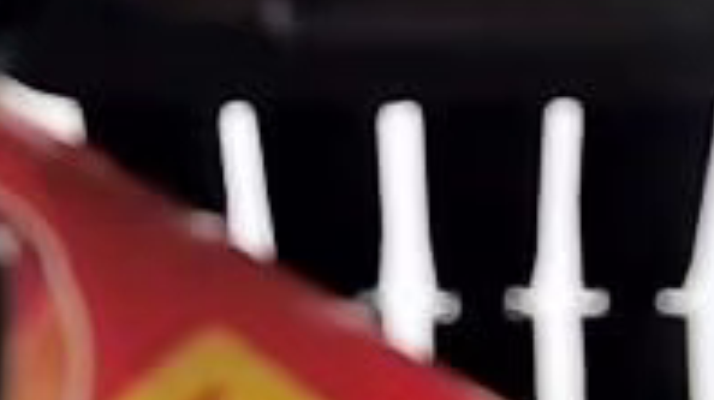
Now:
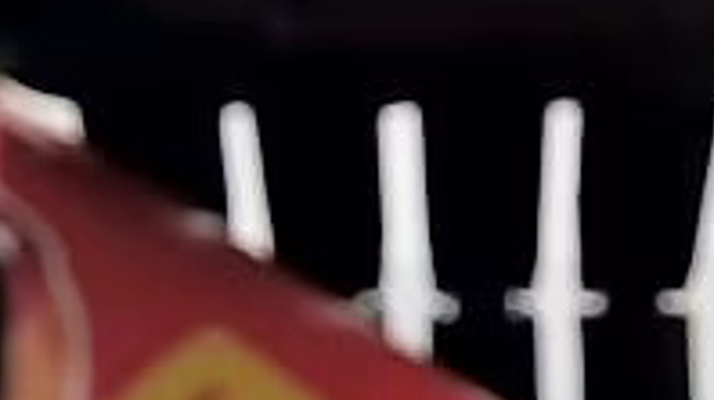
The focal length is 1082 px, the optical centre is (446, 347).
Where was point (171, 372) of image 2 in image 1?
moved
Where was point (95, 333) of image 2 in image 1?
moved
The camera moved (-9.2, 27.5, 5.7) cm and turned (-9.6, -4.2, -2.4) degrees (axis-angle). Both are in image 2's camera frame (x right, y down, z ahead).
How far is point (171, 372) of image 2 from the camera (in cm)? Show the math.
Same point in image 1: it moved, so can't triangulate
Estimated depth ~ 8.0 cm
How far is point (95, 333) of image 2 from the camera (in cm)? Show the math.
Same point in image 1: it moved, so can't triangulate
Estimated depth ~ 8.1 cm
